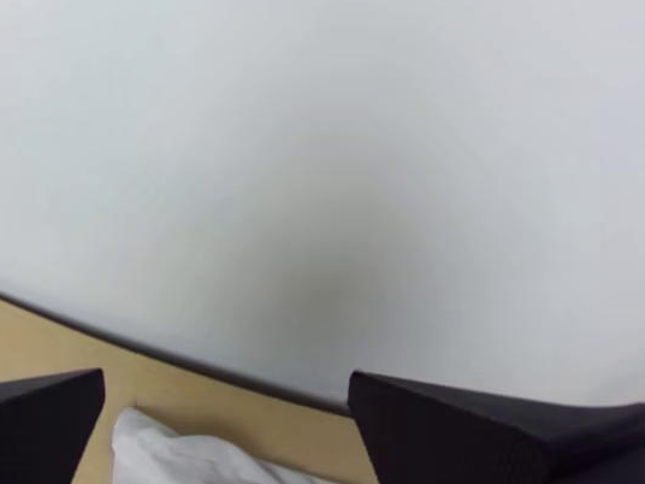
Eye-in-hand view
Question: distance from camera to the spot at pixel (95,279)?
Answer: 276 millimeters

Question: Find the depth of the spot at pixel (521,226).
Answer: 285 millimeters

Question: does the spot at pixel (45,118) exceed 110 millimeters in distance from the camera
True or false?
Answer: true

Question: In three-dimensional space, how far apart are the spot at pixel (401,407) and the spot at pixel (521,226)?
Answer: 247 millimeters

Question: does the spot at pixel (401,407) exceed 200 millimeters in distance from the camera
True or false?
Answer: false

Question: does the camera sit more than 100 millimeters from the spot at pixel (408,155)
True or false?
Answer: true

